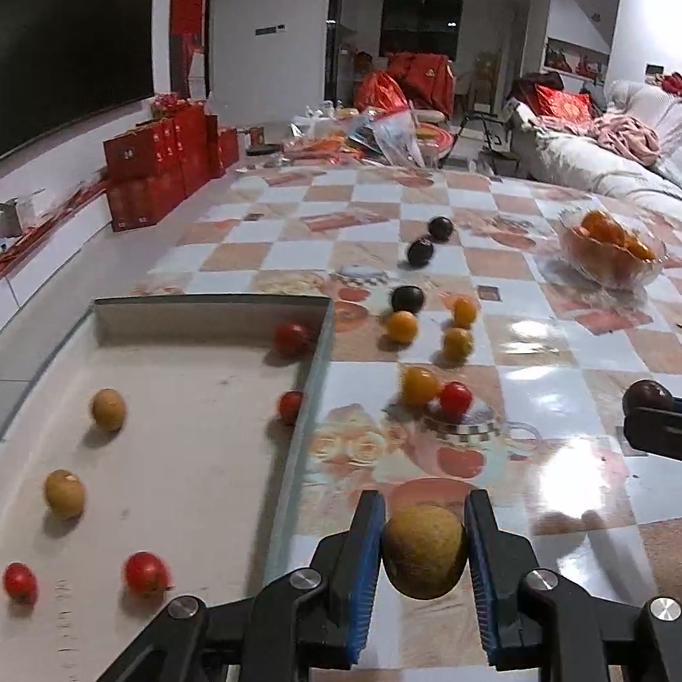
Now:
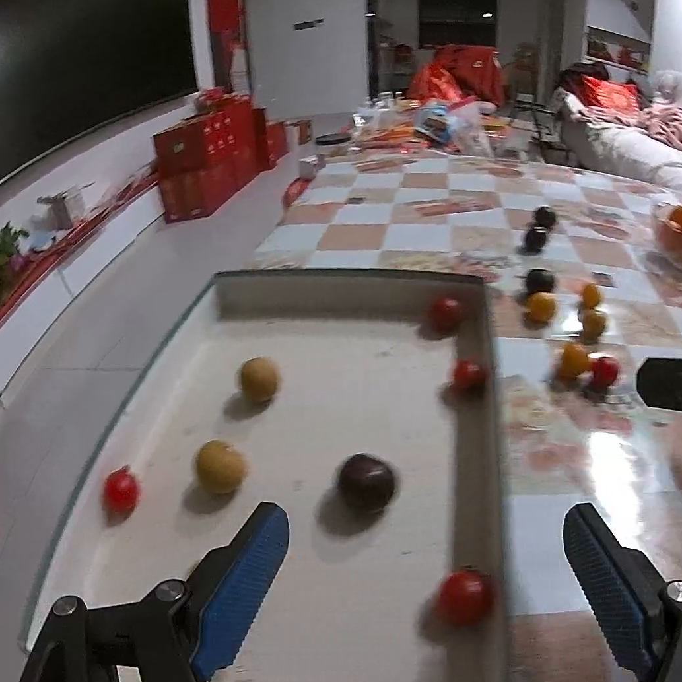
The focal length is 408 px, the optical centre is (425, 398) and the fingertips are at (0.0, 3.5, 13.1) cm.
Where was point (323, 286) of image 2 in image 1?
[182, 313]
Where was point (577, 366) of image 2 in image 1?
[423, 392]
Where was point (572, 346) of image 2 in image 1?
[420, 369]
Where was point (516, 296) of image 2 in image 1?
[381, 316]
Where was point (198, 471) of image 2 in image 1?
[47, 499]
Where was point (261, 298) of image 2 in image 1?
[133, 324]
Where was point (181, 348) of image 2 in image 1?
[58, 376]
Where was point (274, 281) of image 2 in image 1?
[141, 308]
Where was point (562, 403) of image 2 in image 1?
[401, 435]
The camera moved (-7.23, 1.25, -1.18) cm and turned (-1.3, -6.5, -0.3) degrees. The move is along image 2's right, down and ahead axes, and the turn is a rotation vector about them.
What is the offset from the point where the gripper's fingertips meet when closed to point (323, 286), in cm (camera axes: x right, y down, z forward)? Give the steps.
Match in image 1: (182, 313)
Lens distortion: too large to triangulate
Estimated depth ≈ 28.1 cm
Right of the camera ≈ -7.4 cm
Down from the camera ≈ -8.1 cm
From the fingertips = (right, down, depth) − fingertips = (-7.4, -8.1, 28.1) − (0.0, 3.5, 13.1) = (-7.4, -11.6, 15.0) cm
If I closed now, would that point be between the fingertips? no
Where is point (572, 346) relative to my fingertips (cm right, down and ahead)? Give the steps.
Match in image 1: (420, 369)
Lens distortion: too large to triangulate
Estimated depth ≈ 24.6 cm
Right of the camera ≈ 9.4 cm
Down from the camera ≈ -3.3 cm
From the fingertips = (right, down, depth) − fingertips = (9.4, -3.3, 24.6) − (0.0, 3.5, 13.1) = (9.4, -6.8, 11.5) cm
If I closed now, would that point be between the fingertips? no
